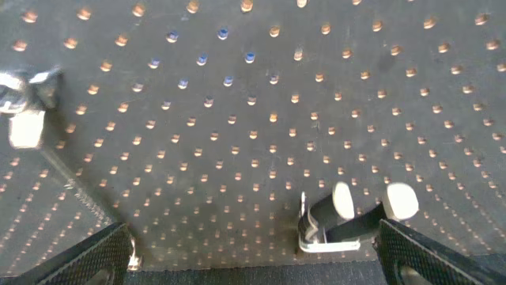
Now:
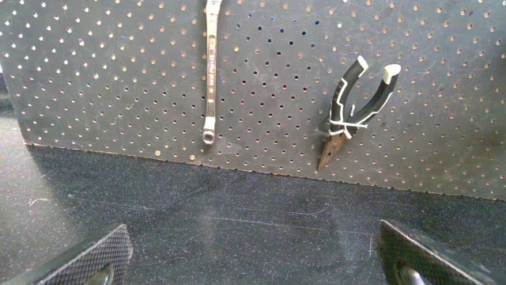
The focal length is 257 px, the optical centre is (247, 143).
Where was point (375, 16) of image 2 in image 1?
[362, 76]
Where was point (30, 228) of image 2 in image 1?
out of view
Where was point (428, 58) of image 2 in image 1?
[461, 124]
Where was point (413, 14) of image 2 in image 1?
[435, 63]
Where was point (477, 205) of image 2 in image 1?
out of view
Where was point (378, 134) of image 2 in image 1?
hidden
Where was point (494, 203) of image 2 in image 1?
out of view
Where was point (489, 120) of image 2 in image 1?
out of view
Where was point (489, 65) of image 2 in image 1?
out of view
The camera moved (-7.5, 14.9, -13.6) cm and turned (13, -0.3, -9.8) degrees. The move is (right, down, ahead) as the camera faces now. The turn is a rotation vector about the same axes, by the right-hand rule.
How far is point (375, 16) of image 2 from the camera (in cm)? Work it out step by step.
Match in image 1: (362, 76)
Lens distortion: small
With the camera's turn undone = (362, 76) rotated by (-13, 0.3, 9.8) degrees = (365, 155)
Shift in y = 155 - 16 = 139 px
Pixels from centre = 155 - 143 = 12 px
Depth = (focal length * move down - pixels from centre * move ahead) / shift = (257 * 14.9 - 12 * (-13.6)) / 139 = (3829.3 - (-163.2)) / 139 = 3992.5 / 139 = 28.7 cm
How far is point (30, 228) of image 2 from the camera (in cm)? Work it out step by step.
Match in image 1: out of view, so can't triangulate
Depth ≈ 26.6 cm
